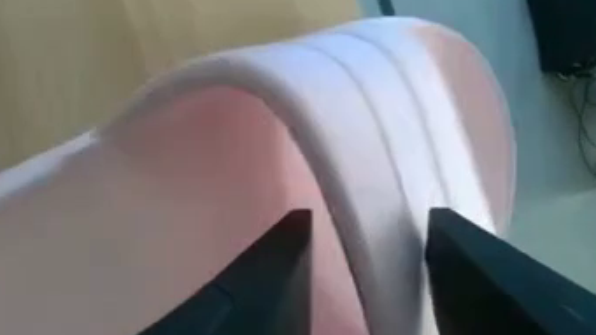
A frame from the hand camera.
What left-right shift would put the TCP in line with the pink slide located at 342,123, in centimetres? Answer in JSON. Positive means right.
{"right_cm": -0.8}
